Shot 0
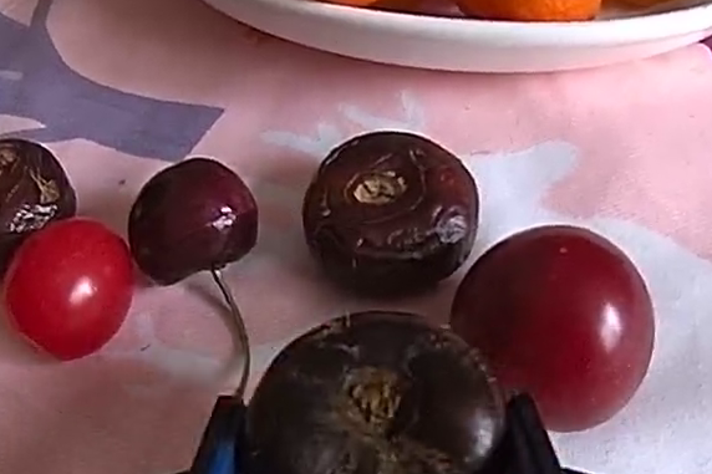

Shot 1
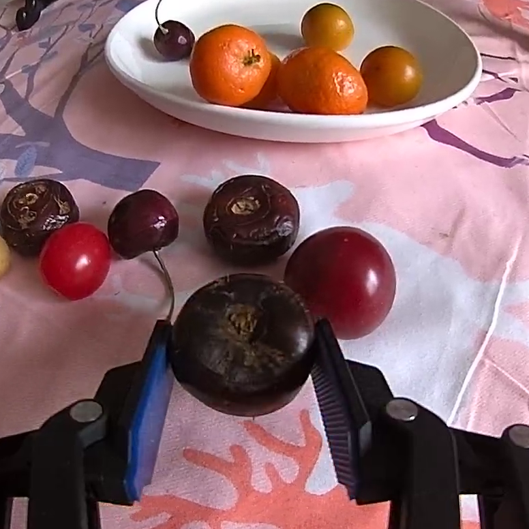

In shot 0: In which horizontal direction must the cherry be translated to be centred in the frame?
right
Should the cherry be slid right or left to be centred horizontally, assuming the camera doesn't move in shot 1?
right
